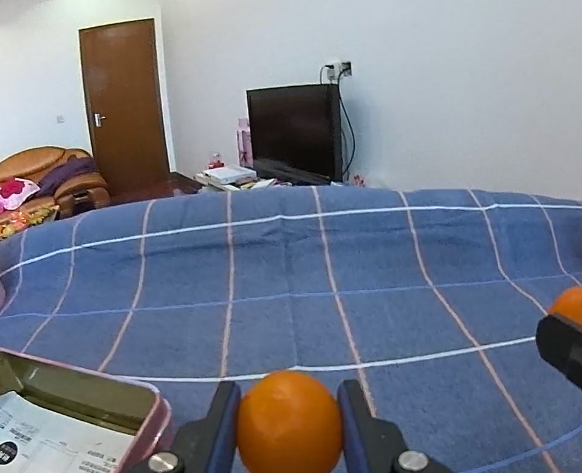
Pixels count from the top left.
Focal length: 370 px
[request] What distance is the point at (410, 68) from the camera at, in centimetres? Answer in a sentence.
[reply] The distance from the camera to the point at (410, 68) is 128.5 centimetres.
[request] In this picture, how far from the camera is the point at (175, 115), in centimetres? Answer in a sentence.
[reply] Looking through the camera, the point at (175, 115) is about 386.4 centimetres away.
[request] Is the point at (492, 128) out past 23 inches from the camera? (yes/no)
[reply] yes
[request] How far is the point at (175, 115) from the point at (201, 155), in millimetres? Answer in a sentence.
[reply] The direct distance between the point at (175, 115) and the point at (201, 155) works out to 890 millimetres.
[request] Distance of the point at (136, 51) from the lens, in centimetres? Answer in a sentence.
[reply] Relative to the camera, the point at (136, 51) sits at a depth of 361.9 centimetres.
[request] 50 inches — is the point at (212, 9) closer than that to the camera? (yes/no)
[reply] no
